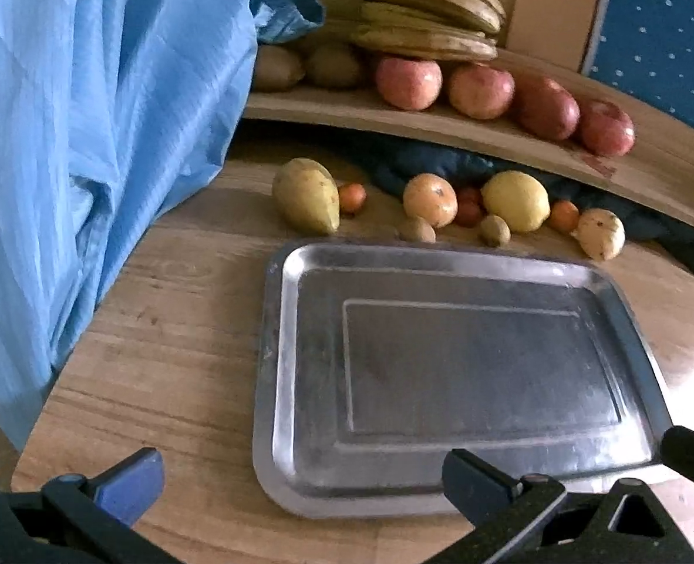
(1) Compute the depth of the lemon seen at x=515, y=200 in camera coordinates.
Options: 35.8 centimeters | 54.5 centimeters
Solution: 35.8 centimeters
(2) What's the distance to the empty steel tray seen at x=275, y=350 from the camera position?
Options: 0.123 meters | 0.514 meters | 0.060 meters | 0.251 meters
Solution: 0.251 meters
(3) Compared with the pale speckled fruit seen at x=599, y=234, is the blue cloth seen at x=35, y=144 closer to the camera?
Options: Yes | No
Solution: Yes
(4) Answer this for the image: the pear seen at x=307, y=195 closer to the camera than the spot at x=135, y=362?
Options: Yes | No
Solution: No
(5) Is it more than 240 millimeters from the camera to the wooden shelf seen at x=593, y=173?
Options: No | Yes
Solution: Yes
